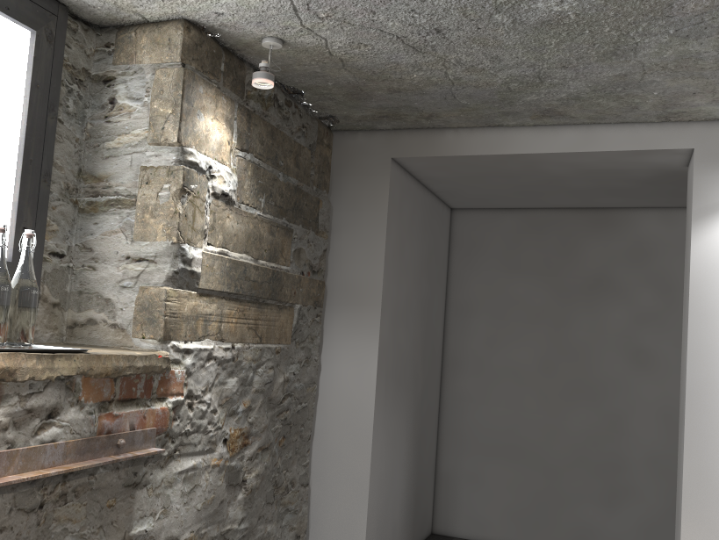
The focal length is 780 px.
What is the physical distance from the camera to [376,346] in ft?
11.8

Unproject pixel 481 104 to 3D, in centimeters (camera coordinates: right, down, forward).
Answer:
(50, -68, 322)

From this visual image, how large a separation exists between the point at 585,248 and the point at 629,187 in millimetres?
677

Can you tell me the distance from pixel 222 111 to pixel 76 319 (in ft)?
2.84

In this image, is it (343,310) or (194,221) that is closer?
(194,221)

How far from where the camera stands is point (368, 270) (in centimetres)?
365

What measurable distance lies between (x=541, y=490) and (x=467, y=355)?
2.93ft

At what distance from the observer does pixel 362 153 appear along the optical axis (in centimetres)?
372

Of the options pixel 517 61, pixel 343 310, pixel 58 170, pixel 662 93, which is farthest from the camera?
pixel 343 310

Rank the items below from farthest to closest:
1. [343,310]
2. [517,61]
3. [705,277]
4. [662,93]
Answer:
[343,310]
[705,277]
[662,93]
[517,61]

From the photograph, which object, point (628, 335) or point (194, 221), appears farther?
point (628, 335)

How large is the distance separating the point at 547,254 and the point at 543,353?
60 cm

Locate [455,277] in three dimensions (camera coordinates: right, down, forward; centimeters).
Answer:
(60, 5, 490)

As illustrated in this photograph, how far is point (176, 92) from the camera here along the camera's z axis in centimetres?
246

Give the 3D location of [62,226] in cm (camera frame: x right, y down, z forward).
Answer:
(-96, -14, 248)

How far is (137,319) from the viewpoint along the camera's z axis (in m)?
2.44

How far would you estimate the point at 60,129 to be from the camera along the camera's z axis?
96.6 inches

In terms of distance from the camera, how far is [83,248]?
8.29ft

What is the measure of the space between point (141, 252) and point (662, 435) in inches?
128

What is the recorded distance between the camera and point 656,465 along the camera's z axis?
4.44m

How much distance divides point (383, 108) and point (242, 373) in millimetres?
1296

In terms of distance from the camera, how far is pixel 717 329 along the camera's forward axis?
316 cm

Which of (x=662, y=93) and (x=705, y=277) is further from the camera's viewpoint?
(x=705, y=277)
